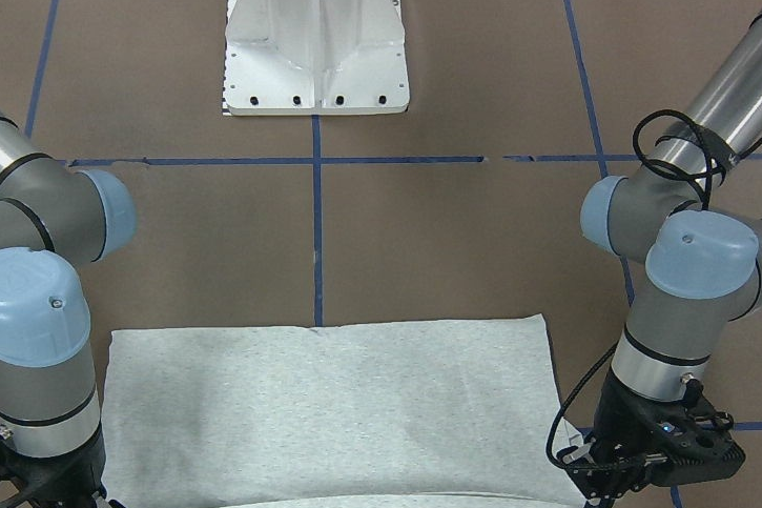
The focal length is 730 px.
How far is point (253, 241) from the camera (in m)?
0.94
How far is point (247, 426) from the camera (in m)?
0.83
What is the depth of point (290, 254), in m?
0.94
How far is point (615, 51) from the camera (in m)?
1.12
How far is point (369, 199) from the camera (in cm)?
97.4
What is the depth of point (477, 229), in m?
0.96
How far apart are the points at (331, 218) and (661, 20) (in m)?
0.64
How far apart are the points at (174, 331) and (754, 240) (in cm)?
61.9
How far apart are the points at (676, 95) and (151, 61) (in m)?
0.78
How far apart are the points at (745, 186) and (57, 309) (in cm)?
93.0
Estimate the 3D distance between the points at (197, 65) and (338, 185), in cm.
29.9
